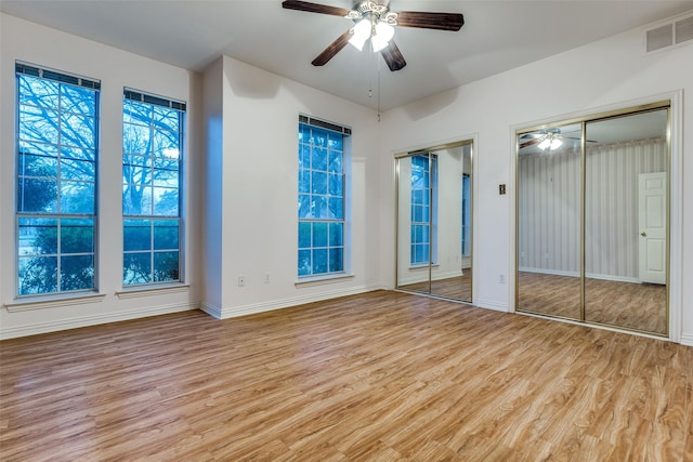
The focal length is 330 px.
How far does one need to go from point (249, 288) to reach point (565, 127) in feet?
13.8

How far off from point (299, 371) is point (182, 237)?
2.68 m

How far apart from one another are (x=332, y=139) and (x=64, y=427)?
4470 millimetres

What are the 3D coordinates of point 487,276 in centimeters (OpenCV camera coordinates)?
(187, 60, 436)

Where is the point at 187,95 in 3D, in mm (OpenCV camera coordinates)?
(-2038, -1739, 4230)

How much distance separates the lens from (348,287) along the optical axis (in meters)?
5.22

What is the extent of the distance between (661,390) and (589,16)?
10.5 feet

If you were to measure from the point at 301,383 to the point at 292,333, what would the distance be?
3.56ft

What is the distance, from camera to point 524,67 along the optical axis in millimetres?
4023

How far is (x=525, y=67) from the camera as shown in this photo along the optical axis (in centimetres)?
402

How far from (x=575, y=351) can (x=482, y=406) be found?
4.88ft

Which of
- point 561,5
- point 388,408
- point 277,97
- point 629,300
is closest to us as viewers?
point 388,408

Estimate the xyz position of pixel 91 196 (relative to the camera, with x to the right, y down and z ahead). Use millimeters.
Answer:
(-2812, -382, 3631)

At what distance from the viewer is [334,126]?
509 centimetres

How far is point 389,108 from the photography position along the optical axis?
556 cm

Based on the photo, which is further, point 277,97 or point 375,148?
point 375,148

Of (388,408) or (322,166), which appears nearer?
(388,408)

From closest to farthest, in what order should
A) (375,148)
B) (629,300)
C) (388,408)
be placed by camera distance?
(388,408) < (629,300) < (375,148)

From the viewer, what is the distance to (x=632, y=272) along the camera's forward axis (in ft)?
11.7

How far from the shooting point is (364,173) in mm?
5445

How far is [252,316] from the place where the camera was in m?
3.98

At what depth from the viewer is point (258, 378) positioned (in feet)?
7.71

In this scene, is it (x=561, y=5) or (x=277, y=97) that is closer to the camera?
(x=561, y=5)
